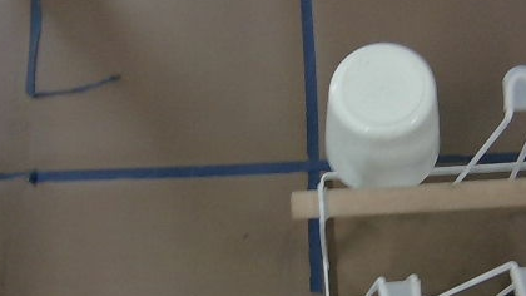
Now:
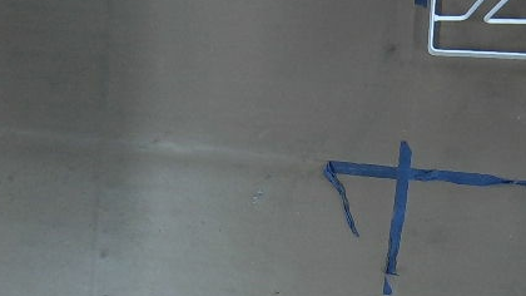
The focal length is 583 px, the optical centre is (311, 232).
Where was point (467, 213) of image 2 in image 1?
out of view
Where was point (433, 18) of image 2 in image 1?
out of view
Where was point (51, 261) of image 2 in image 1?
out of view
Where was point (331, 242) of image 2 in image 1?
out of view
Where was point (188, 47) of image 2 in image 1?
out of view
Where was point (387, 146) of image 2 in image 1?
out of view
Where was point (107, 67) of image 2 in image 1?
out of view
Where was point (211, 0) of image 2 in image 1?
out of view
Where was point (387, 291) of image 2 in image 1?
out of view
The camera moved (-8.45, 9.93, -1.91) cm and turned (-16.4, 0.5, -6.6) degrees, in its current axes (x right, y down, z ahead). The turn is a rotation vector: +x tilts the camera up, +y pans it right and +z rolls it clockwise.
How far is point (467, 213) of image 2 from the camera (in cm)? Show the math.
Same point in image 1: out of view, so can't triangulate
Depth by eye ≈ 47.9 cm
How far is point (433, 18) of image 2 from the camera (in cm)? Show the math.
Same point in image 1: out of view, so can't triangulate
Depth by eye ≈ 46.3 cm
